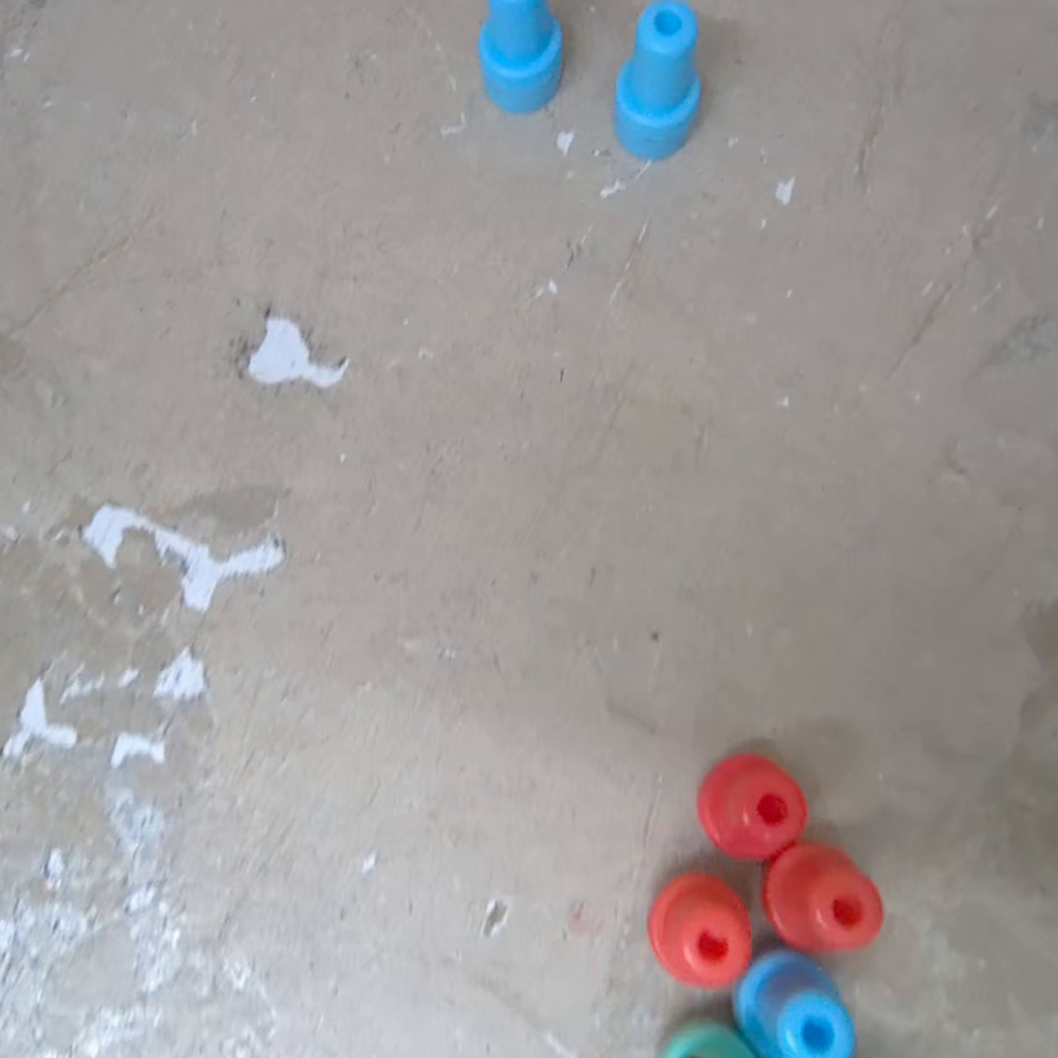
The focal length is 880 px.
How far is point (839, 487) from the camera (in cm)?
25.9
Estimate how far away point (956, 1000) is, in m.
0.23
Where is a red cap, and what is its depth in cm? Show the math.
Position in the image: (821, 896)
Edges: (764, 903), (878, 892)
Apparent size = √((878 - 764)² + (903 - 892)²) = 115 px
Real size ≈ 2.7 cm
Distance = focal length · real size / apparent size = 880 · 2.7 / 115 = 20.7 cm
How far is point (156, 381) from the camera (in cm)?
27.4
